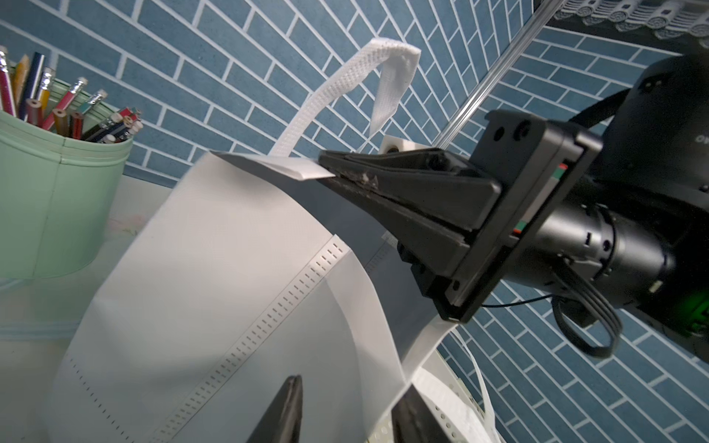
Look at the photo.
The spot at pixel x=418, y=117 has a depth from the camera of 74.9 centimetres.
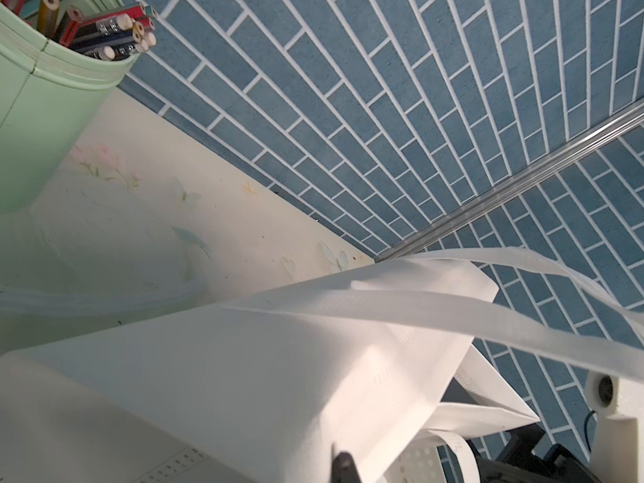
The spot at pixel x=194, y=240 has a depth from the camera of 42.2 centimetres.
